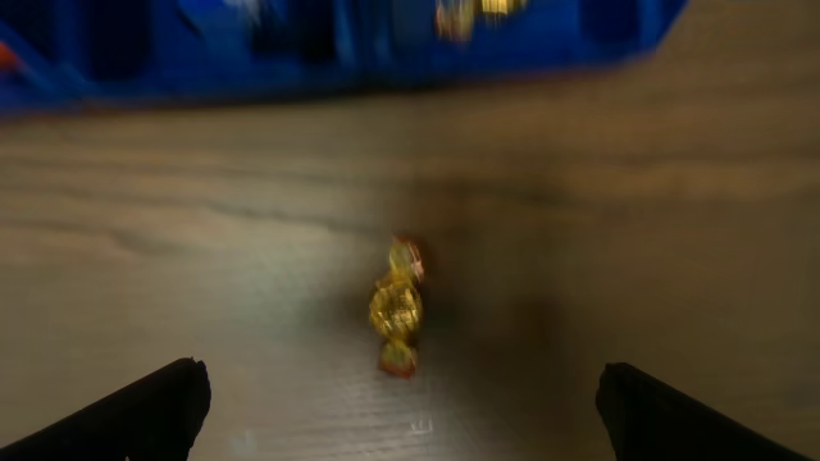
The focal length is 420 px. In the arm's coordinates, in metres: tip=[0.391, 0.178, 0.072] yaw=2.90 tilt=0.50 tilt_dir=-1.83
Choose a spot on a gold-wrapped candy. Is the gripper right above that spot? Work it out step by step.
Gold-wrapped candy: at (397, 311)
Spot straight below the gripper: (408, 314)
Error right in the picture ≈ -0.004 m
Error up in the picture ≈ 0.001 m
Picture right, in the arm's axes = (cos(yaw), sin(yaw)) = (cos(2.90), sin(2.90)) = (-0.971, 0.239)
Picture up, in the arm's axes = (-sin(yaw), cos(yaw)) = (-0.239, -0.971)
Move = error right * picture right + error up * picture up = -0.004 * (-0.971, 0.239) + 0.001 * (-0.239, -0.971) = (0.004, -0.002) m
New position = tip + move = (0.391, 0.178) + (0.004, -0.002) = (0.395, 0.176) m
Distance to move = sqrt(0.004^2 + (-0.002)^2) = 0.004 m
Lined up (within 0.02 m)? 0.004 < 0.02, so yes
